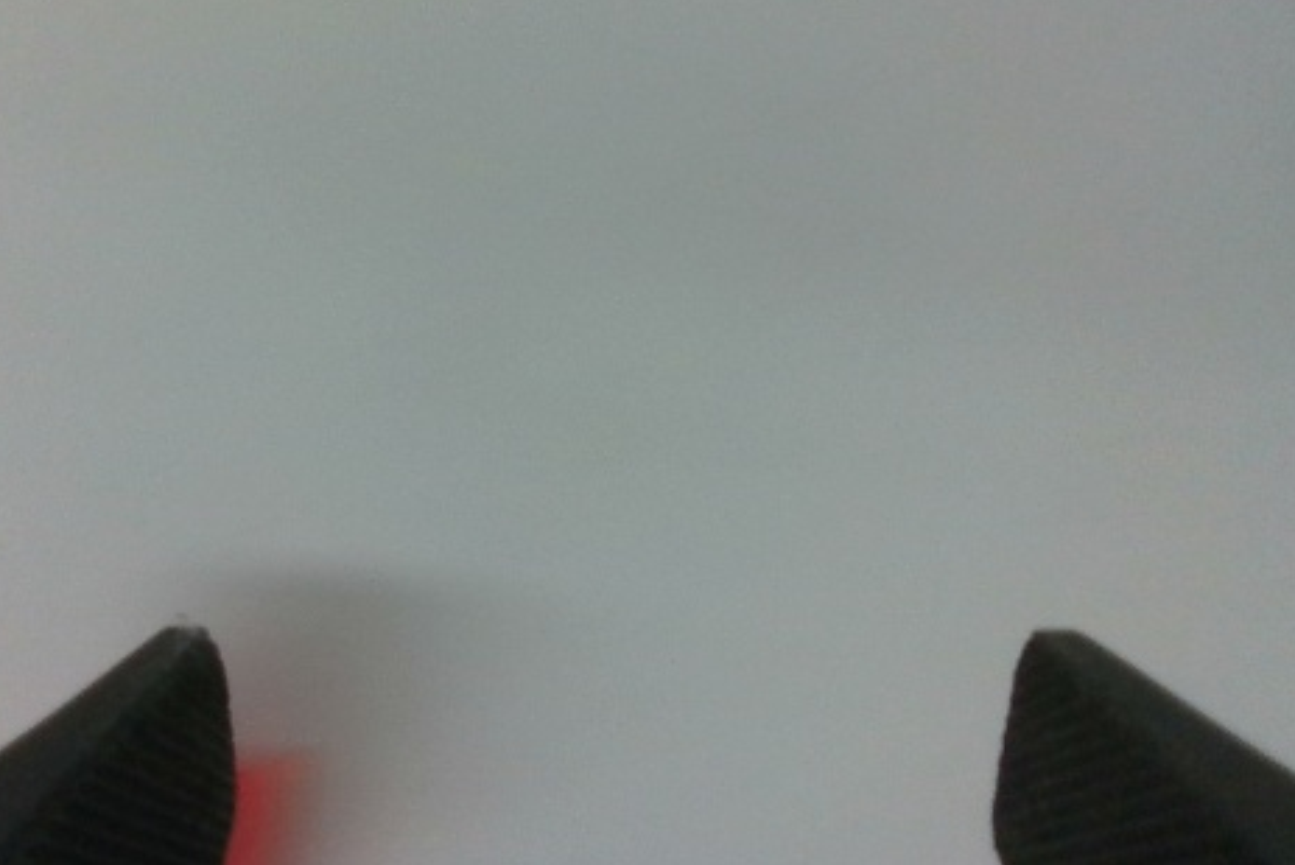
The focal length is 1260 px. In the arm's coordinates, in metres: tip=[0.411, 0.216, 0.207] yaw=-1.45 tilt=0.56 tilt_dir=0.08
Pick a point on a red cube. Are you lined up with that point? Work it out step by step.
Red cube: at (264, 810)
Going straight down, the gripper lands at: (548, 700)
Offset right in the picture ≈ -0.071 m
Offset up in the picture ≈ -0.027 m
Picture right, in the arm's axes = (cos(yaw), sin(yaw)) = (cos(-1.45), sin(-1.45)) = (0.121, -0.993)
Picture up, in the arm's axes = (-sin(yaw), cos(yaw)) = (0.993, 0.121)
Move = offset right × picture right + offset up × picture up = -0.071 × (0.121, -0.993) + (-0.027) × (0.993, 0.121) = (-0.035, 0.067) m
New position = tip + move = (0.411, 0.216) + (-0.035, 0.067) = (0.376, 0.283) m
Distance to move = √((-0.035)² + 0.067²) = 0.076 m
Lined up (within 0.02 m)? 0.076 ≥ 0.02, so no
